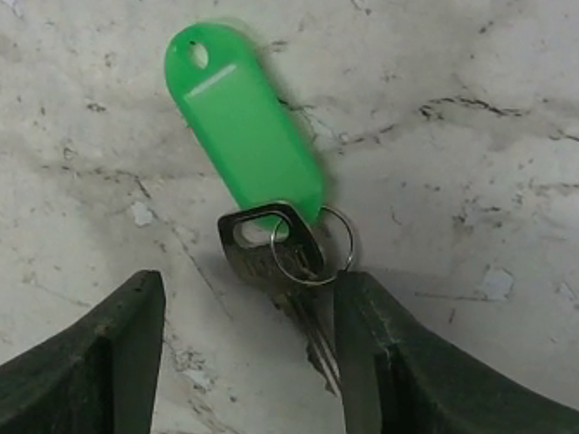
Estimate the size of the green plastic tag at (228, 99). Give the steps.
Real span ~ 4.0 cm
Edge pixels: (188, 27), (284, 199)
Span in pixels = sqrt((284 - 188)**2 + (199 - 27)**2) = 197 px
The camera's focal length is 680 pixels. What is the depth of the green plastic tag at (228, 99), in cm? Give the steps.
Depth = focal length * real span / span in pixels = 680 * 4.0 / 197 = 13.8 cm
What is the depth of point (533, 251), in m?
0.137
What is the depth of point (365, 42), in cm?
13.3
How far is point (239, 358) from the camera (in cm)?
16.9
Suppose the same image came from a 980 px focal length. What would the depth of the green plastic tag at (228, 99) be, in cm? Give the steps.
Depth = focal length * real span / span in pixels = 980 * 4.0 / 197 = 19.9 cm
